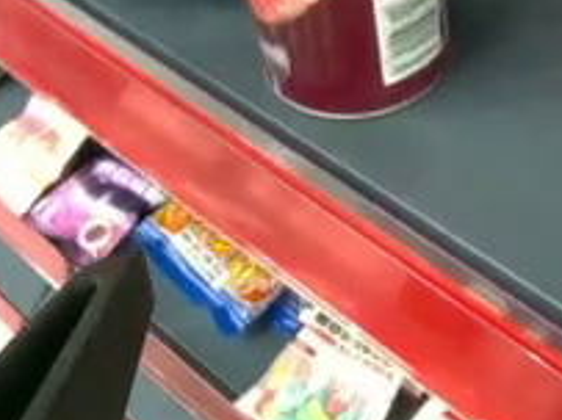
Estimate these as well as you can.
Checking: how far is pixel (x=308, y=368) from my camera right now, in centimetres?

~70.3 cm.

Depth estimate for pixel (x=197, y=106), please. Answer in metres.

~0.332 m.

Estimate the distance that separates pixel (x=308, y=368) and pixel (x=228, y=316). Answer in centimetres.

~9.0 cm.

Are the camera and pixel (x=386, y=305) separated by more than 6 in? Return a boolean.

True

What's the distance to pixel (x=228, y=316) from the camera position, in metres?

~0.756 m.

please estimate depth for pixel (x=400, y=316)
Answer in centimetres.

~27.9 cm.

